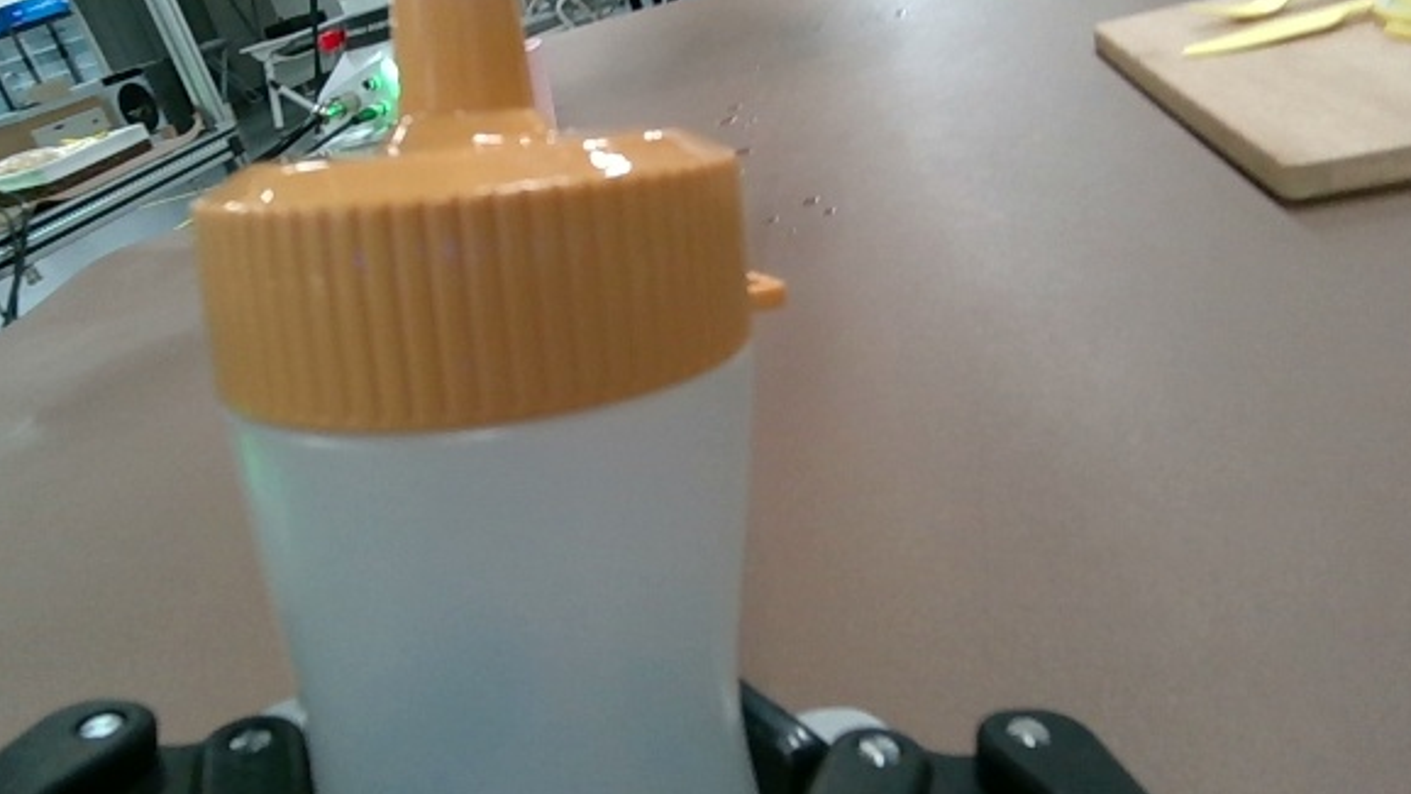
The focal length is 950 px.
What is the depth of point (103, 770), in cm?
10.5
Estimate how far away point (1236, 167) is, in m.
0.424
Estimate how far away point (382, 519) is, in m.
0.096
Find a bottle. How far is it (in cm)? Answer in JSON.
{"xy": [482, 328], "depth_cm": 9.1}
